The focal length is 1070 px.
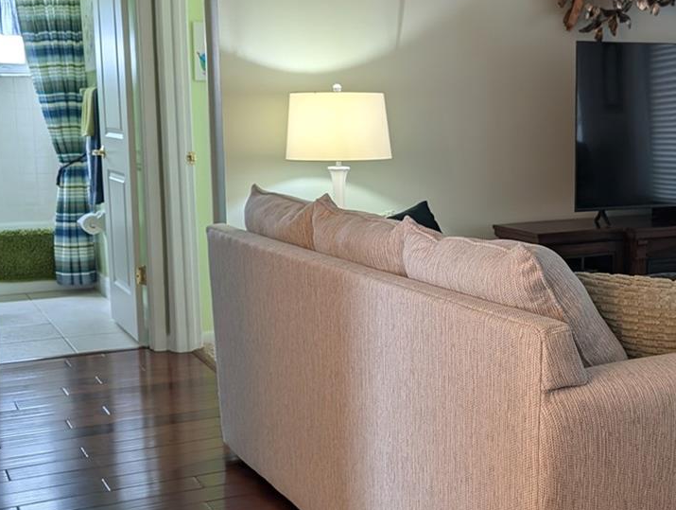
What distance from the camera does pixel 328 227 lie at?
299 centimetres

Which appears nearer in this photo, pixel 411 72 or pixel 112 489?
pixel 112 489

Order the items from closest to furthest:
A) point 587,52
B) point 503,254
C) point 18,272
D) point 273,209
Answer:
point 503,254, point 273,209, point 587,52, point 18,272

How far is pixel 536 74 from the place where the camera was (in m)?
4.93

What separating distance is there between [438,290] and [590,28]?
3.02m

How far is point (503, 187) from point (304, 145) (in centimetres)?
114

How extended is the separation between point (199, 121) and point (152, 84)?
0.47m

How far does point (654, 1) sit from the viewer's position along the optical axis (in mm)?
5014

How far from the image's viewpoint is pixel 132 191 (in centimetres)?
548

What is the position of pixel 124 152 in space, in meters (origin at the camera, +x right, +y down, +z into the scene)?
(-1.05, -0.51, 5.59)

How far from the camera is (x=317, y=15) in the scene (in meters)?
4.51

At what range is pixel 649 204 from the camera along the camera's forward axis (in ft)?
15.9

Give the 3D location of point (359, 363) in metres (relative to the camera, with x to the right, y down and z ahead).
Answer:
(0.06, 0.27, 2.63)

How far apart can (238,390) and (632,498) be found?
179 cm

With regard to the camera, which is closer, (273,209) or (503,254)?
(503,254)

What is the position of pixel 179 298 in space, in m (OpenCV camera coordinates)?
(-0.75, 0.21, 5.35)

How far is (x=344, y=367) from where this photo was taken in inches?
107

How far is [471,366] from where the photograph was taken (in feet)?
6.95

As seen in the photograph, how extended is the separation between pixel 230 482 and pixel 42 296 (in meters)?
3.99

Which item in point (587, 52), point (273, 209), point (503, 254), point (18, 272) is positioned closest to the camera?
point (503, 254)

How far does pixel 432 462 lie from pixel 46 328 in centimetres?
421

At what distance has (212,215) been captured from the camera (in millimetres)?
5034
